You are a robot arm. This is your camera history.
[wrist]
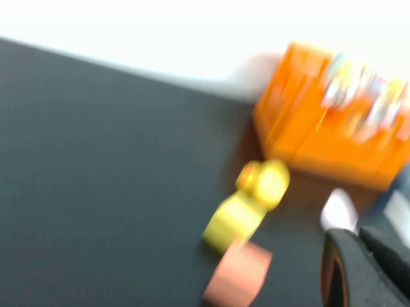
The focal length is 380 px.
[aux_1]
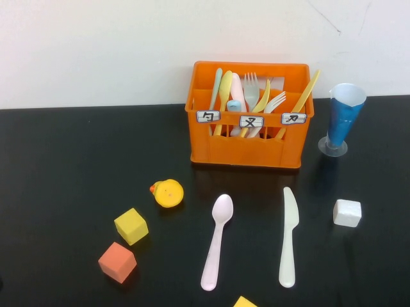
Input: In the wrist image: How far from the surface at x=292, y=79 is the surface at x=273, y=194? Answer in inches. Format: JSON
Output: {"answer_in": 6.7}
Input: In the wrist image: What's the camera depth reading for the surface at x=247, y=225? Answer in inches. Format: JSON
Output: {"answer_in": 13.5}
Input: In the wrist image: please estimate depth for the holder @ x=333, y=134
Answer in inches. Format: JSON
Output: {"answer_in": 19.1}
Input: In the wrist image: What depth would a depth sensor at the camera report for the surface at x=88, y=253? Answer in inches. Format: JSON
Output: {"answer_in": 12.5}
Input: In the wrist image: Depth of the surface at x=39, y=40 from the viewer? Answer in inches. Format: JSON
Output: {"answer_in": 21.1}
